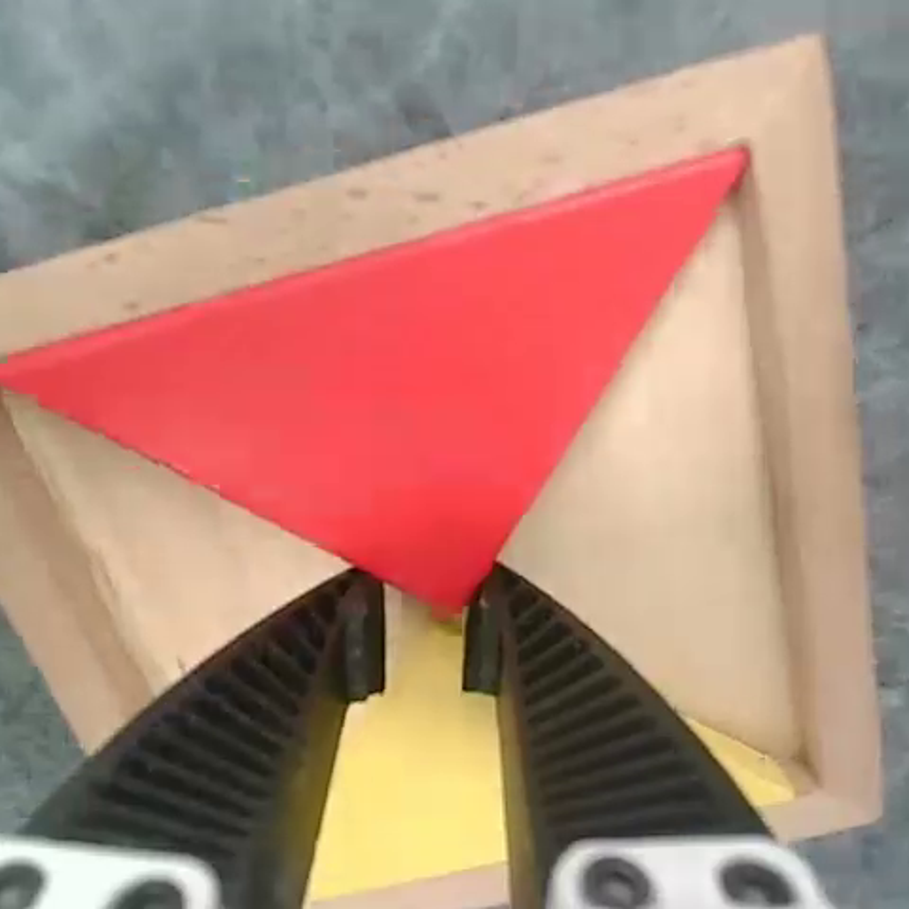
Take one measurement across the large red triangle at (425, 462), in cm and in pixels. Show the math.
Physical size ≈ 5.8 cm
Edges: (366, 254), (465, 600)
Size in pixels = √((465 - 366)² + (600 - 254)²) = 360 px
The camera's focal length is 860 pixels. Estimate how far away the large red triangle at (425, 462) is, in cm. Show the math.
Depth = focal length × physical size / size in pixels = 860 × 5.8 / 360 = 13.9 cm
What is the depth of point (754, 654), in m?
0.157
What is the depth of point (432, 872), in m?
0.167
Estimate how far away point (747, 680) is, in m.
0.159
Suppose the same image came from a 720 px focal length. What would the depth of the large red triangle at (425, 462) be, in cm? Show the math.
Depth = focal length × physical size / size in pixels = 720 × 5.8 / 360 = 11.6 cm
